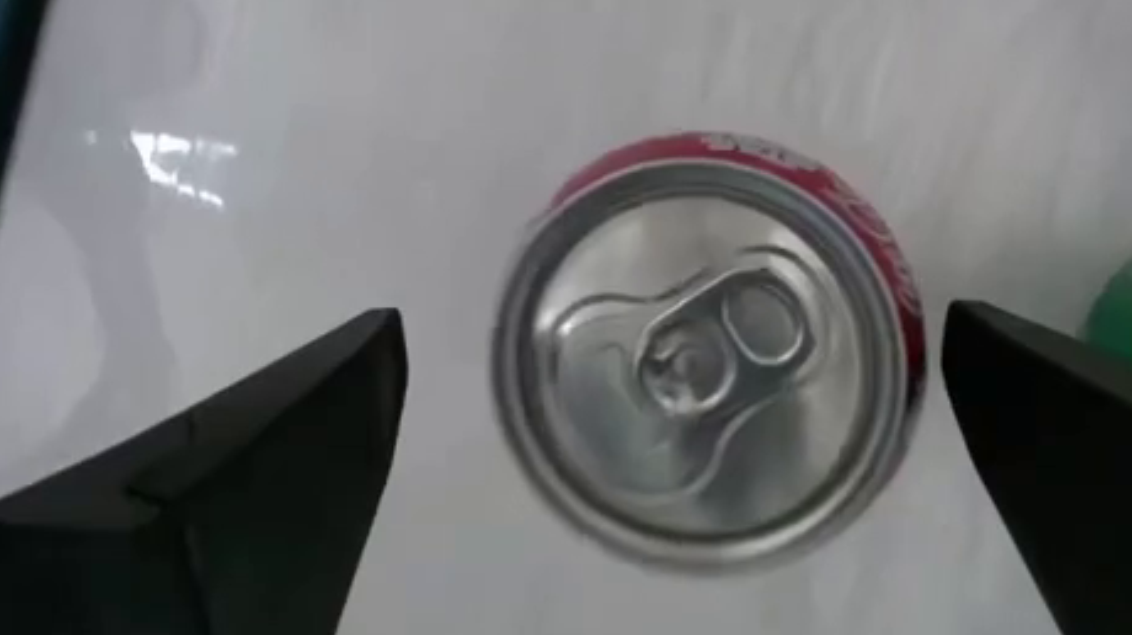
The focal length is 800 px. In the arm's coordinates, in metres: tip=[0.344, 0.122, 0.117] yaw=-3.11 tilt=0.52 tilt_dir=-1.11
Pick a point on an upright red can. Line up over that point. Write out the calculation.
Upright red can: pixel (707, 350)
Where the gripper would land: (677, 358)
Gap right in the picture ≈ 0.004 m
Gap up in the picture ≈ 0.001 m
Picture right, in the arm's axes = (cos(yaw), sin(yaw)) = (cos(-3.11), sin(-3.11)) = (-1.000, -0.032)
Picture up, in the arm's axes = (-sin(yaw), cos(yaw)) = (0.032, -1.000)
Move = gap right × picture right + gap up × picture up = 0.004 × (-1.000, -0.032) + 0.001 × (0.032, -1.000) = (-0.004, -0.001) m
New position = tip + move = (0.344, 0.122) + (-0.004, -0.001) = (0.340, 0.121) m
Length of the move = √((-0.004)² + (-0.001)²) = 0.004 m
Already lined up (within 0.02 m)? 0.004 < 0.02, so yes
